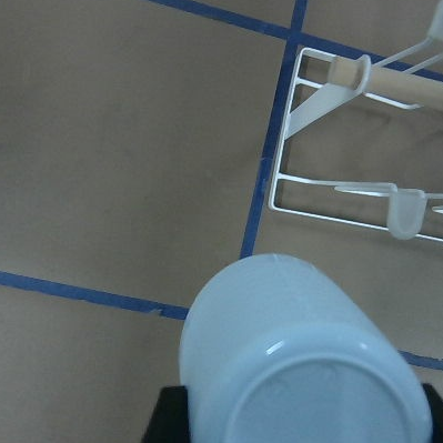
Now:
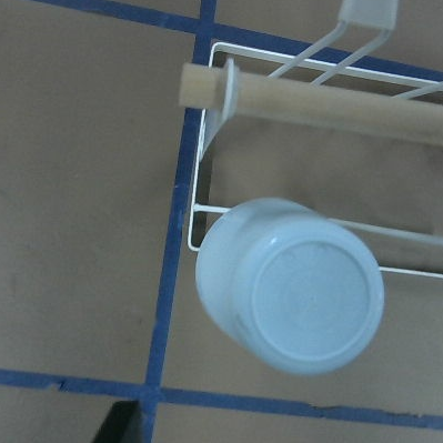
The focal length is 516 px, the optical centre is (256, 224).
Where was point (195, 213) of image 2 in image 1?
[278, 180]
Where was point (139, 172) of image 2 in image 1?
[235, 145]
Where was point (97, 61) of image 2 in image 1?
[209, 56]
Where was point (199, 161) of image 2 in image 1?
[284, 139]
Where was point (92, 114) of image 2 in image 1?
[202, 97]
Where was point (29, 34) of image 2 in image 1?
[159, 31]
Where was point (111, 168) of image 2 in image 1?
[214, 140]
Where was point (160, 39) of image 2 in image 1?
[258, 43]
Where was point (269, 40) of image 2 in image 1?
[341, 50]
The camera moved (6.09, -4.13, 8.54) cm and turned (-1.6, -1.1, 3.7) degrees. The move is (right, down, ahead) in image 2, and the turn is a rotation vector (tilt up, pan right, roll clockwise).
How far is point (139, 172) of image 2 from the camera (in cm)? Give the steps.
Same point in image 1: (235, 145)
Lens distortion: small
With the camera's turn undone = (235, 145) rotated by (1.6, 1.1, -3.7) degrees = (239, 131)
Shift in x = 239 - 139 = 100 px
Pixels from centre = 239 - 256 = -17 px
Depth = (focal length * move right - pixels from centre * move ahead) / shift = (516 * 6.09 - (-17) * 8.54) / 100 = (3142.44 - (-145.18)) / 100 = 3287.62 / 100 = 32.9 cm
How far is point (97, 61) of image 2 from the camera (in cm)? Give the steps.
Same point in image 1: (209, 56)
Lens distortion: small
With the camera's turn undone = (209, 56) rotated by (1.6, 1.1, -3.7) degrees = (207, 43)
Shift in x = 207 - 97 = 110 px
Pixels from centre = 207 - 256 = -49 px
Depth = (focal length * move right - pixels from centre * move ahead) / shift = (516 * 6.09 - (-49) * 8.54) / 110 = (3142.44 - (-418.46)) / 110 = 3560.9 / 110 = 32.4 cm
